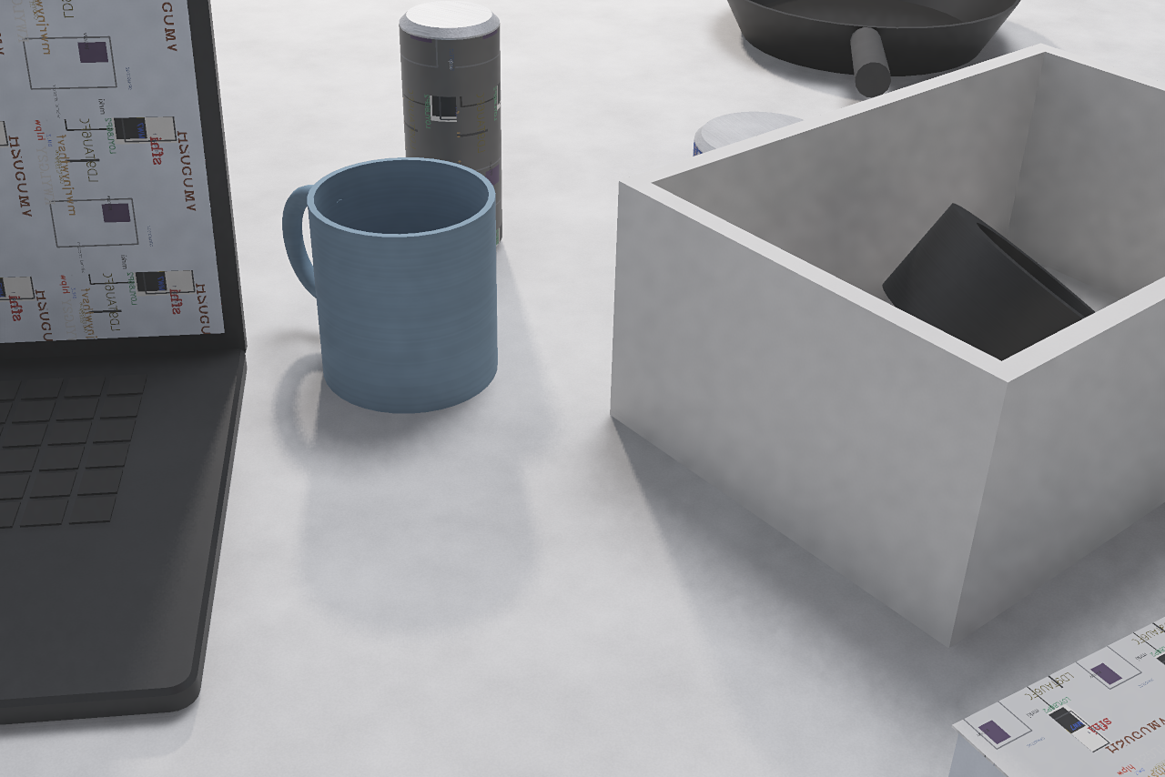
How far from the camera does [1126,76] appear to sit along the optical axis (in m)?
0.71

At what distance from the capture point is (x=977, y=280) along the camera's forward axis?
0.59m

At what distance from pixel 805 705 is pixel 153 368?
34.8cm

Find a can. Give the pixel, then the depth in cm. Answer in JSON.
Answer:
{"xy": [453, 88], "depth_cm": 72.6}

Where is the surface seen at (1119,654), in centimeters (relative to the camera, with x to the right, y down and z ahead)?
(18.2, 9.0, 47.1)

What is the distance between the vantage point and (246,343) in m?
0.68

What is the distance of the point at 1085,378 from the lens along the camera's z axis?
50.1 centimetres

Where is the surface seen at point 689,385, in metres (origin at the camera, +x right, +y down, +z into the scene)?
(0.046, -0.001, 0.601)

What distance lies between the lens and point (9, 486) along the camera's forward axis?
58.0 centimetres

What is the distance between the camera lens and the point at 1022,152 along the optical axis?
77.3 cm

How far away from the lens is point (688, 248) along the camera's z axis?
0.57m

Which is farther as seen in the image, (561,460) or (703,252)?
(561,460)

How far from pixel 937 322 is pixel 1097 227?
0.21 m

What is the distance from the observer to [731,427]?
0.59 m

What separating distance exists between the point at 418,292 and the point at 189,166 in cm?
12.3

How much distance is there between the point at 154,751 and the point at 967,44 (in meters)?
0.81

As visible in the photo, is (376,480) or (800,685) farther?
(376,480)

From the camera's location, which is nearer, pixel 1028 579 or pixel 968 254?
pixel 1028 579
